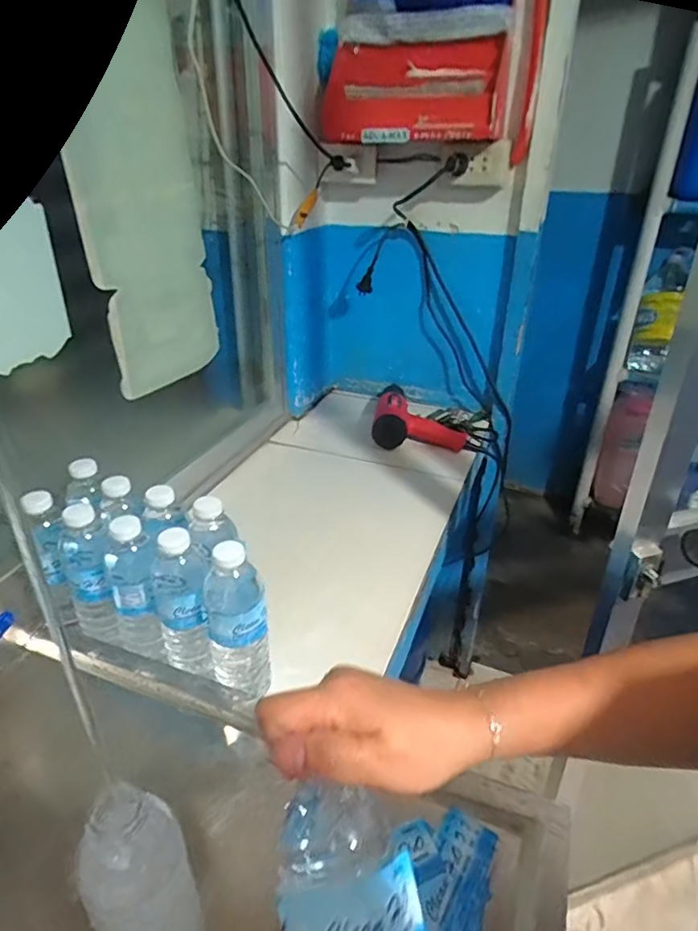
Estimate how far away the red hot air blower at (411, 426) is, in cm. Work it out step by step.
Opposite edges: (381, 393), (463, 450)
True span ≈ 20.5 cm
Apparent span = √((463 − 381)² + (450 − 393)²) = 100 px
Focal length ≈ 560 px
Distance = focal length × true span / apparent span = 560 × 20.5 / 100 = 114.8 cm
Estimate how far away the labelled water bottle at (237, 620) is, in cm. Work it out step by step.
Opposite edges: (230, 540), (249, 699)
True span ≈ 16.6 cm
Apparent span = √((249 − 230)² + (699 − 540)²) = 160 px
Distance = focal length × true span / apparent span = 560 × 16.6 / 160 = 58.1 cm
